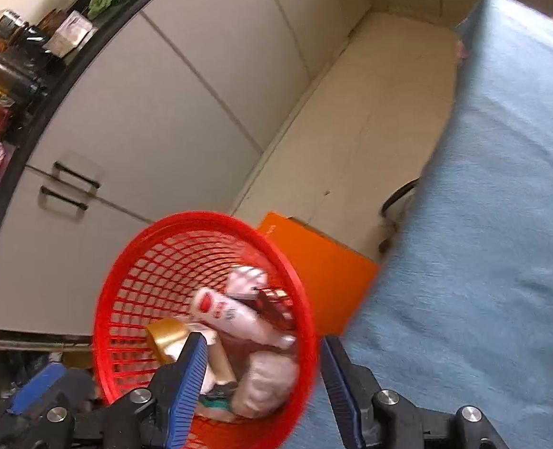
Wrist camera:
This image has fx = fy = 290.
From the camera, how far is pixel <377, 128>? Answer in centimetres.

99.5 cm

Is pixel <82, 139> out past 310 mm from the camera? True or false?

true

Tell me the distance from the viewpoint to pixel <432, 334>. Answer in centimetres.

14.2 cm

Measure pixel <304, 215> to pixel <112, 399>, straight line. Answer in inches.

33.1 in

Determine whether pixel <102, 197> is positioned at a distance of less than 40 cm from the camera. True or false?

false

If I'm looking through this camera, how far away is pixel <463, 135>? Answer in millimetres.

172 mm

